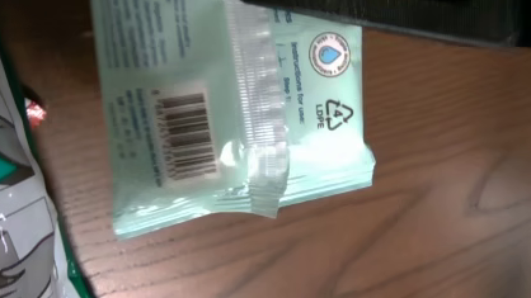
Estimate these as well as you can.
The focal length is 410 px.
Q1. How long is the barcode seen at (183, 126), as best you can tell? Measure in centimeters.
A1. 2.3

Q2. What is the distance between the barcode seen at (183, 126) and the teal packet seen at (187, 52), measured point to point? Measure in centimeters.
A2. 1.9

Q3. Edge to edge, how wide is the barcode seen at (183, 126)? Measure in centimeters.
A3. 1.4

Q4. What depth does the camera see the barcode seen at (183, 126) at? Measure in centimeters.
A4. 11.4

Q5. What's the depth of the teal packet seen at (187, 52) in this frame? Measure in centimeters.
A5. 10.8

